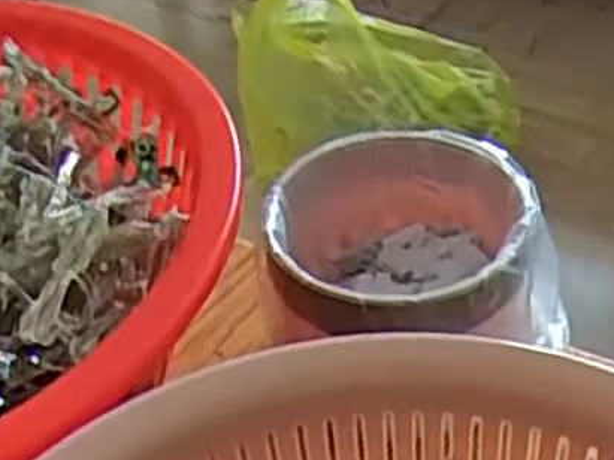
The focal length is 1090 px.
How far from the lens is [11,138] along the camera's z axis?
485 millimetres

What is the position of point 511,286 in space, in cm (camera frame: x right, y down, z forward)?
(8.4, 2.3, 44.4)

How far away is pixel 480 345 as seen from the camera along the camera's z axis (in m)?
0.36

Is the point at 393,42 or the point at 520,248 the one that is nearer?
the point at 520,248

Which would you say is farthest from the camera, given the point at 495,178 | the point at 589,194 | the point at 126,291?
the point at 589,194

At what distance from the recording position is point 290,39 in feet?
4.29

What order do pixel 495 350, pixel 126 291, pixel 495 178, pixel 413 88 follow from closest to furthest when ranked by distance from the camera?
pixel 495 350
pixel 126 291
pixel 495 178
pixel 413 88

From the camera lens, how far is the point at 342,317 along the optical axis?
0.43m

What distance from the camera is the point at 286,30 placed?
51.55 inches

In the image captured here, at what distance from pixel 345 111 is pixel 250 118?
0.437ft

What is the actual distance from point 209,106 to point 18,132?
82 millimetres

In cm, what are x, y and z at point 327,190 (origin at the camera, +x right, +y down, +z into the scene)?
(1.0, -1.9, 52.0)

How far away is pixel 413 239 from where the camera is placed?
1.746ft

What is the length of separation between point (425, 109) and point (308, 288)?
0.84 meters

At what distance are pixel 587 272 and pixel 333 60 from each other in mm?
384

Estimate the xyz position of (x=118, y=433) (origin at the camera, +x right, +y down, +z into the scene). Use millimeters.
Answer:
(-57, 63, 343)

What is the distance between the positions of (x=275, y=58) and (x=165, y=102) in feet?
2.70

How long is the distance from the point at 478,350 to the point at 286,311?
0.412ft

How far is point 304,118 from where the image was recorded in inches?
53.09

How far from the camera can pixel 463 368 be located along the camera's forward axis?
0.35 meters

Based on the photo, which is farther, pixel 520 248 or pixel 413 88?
pixel 413 88

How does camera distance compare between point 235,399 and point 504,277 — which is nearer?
point 235,399

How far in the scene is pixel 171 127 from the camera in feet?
1.67
